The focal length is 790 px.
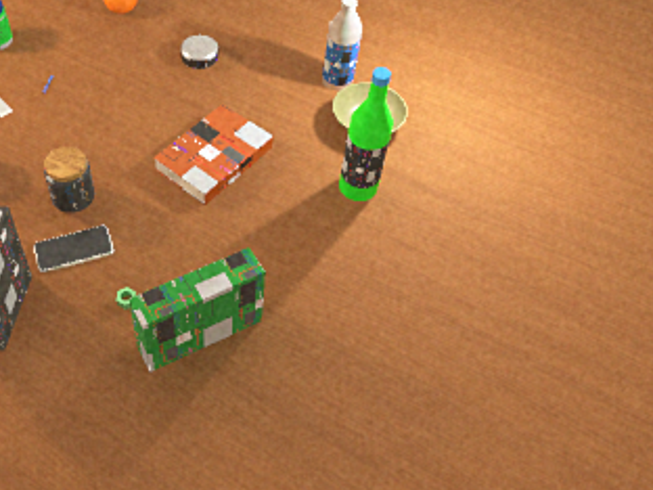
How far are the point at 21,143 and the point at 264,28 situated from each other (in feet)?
2.098

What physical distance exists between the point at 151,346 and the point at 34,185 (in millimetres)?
488

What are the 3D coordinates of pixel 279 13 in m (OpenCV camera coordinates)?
(-0.112, -0.560, 1.879)

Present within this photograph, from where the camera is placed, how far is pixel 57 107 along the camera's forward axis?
64.18 inches

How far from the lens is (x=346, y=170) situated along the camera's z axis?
151.6cm

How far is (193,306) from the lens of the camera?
3.997ft

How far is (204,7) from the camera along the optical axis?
1.869 metres

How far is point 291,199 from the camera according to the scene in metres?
1.550

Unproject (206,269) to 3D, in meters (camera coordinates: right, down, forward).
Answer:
(-0.192, 0.038, 1.250)

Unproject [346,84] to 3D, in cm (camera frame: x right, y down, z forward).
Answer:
(4.3, -35.2, 173.3)

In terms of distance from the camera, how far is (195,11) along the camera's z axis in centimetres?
185.8

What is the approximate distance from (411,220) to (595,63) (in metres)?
0.654

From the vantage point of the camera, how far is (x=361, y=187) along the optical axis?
5.019ft

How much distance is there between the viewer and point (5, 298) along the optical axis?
125.9 centimetres

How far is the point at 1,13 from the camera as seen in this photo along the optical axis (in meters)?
1.655
